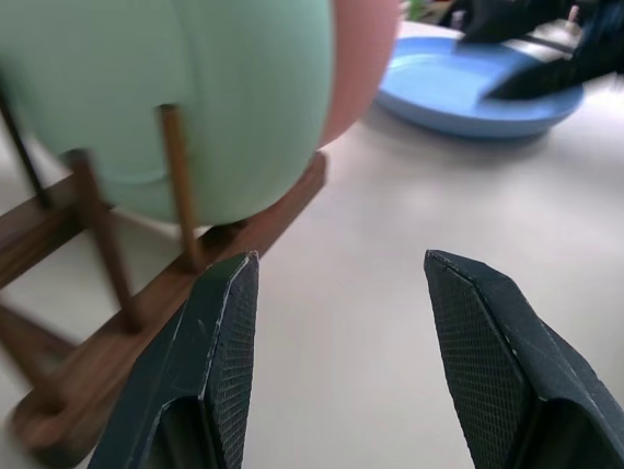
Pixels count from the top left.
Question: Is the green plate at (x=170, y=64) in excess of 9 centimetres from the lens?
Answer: Yes.

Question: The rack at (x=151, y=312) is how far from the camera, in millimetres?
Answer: Approximately 181 millimetres.

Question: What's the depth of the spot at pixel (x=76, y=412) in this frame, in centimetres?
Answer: Approximately 14.8 centimetres.

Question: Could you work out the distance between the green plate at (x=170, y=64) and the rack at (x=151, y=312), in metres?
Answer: Approximately 0.101 metres.

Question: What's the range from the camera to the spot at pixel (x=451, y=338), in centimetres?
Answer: Approximately 8.9 centimetres.

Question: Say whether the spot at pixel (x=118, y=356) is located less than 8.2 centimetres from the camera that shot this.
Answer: No.

